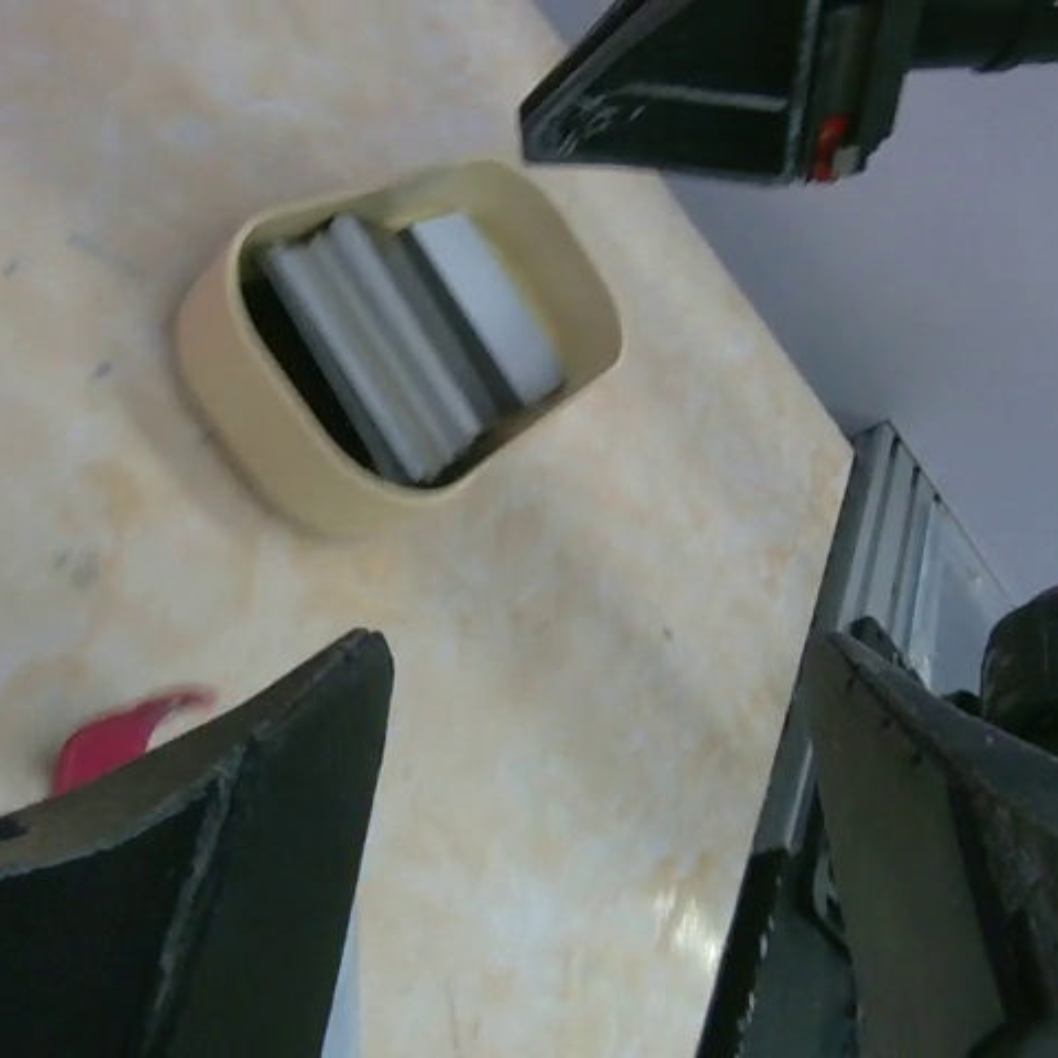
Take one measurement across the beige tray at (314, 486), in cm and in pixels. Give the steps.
True span ≈ 10.4 cm
Edges: (307, 203), (484, 469)
Span in pixels = sqrt((484 - 307)^2 + (469 - 203)^2) = 320 px
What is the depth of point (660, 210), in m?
0.58
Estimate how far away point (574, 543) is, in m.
0.40
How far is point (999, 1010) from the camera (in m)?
0.08
